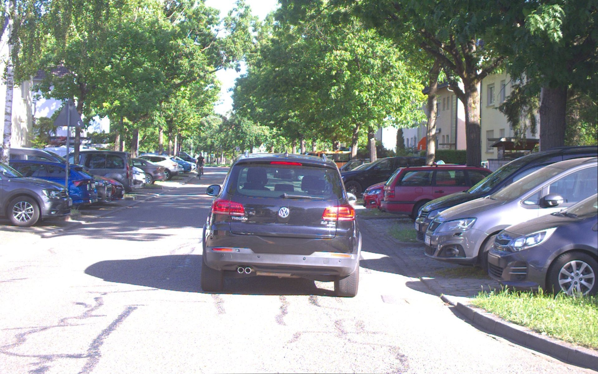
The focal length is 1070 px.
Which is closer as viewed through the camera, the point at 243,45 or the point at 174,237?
the point at 174,237

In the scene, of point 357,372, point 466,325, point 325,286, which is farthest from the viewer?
point 325,286

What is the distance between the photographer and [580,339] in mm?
9429

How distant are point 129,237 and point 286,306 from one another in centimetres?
1047

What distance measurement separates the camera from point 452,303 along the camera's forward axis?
13.0m

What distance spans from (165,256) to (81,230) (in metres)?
8.47

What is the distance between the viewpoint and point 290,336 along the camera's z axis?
380 inches

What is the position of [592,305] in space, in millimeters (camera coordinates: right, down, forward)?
(3247, 1339, 11737)

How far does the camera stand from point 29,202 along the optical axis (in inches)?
959

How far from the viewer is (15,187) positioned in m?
24.3

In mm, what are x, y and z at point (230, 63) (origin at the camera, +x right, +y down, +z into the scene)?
(-3751, -6696, 60082)

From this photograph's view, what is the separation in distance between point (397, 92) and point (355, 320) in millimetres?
42961

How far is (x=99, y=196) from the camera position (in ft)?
97.0

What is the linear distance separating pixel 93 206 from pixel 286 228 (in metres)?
18.5

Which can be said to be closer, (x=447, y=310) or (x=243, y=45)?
(x=447, y=310)

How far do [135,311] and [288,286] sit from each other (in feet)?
5.84

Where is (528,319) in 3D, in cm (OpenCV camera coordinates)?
(230, 134, 1059)

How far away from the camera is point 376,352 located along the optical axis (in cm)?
891

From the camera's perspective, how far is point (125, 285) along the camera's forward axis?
43.8 ft

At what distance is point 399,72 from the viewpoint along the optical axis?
5882cm

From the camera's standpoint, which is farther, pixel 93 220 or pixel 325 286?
pixel 93 220

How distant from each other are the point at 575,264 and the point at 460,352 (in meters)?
3.77

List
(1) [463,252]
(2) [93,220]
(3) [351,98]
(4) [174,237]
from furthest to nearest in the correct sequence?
(3) [351,98]
(2) [93,220]
(4) [174,237]
(1) [463,252]
